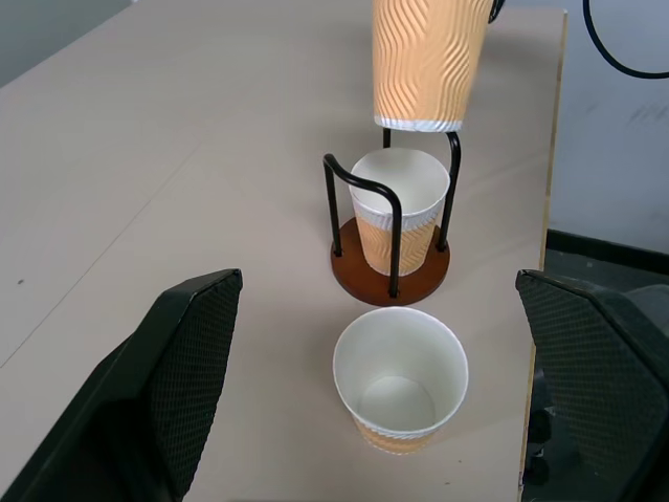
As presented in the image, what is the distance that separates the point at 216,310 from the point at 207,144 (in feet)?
1.492

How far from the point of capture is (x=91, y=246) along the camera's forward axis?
1.379 feet

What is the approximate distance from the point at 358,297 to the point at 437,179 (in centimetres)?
11.5

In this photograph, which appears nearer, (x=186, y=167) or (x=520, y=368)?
(x=520, y=368)

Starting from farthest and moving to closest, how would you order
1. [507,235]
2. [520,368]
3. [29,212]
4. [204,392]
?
[29,212] → [507,235] → [520,368] → [204,392]

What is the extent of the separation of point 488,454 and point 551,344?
216 mm

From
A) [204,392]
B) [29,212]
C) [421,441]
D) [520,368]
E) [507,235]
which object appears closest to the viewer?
[204,392]

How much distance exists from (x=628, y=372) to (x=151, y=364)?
75mm

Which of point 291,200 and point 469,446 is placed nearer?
point 469,446

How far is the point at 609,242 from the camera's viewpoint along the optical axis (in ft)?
3.384

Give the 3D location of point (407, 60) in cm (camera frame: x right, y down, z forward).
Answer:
(4.0, -10.3, 22.2)

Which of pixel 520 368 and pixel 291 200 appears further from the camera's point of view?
pixel 291 200

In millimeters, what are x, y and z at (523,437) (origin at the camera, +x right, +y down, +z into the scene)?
(125, 124, 270)

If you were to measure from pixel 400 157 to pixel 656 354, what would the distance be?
0.261 metres

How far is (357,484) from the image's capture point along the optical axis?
262mm

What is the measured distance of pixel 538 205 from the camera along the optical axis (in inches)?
15.14

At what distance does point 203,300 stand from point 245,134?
455 mm

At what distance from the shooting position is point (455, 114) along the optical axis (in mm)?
240

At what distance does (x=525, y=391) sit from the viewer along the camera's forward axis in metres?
0.287

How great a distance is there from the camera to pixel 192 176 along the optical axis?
0.466 meters

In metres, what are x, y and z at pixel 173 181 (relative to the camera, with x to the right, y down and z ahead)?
(-0.182, -0.078, 0.465)

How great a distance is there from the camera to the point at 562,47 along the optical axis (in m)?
0.527

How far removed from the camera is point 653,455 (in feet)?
0.200
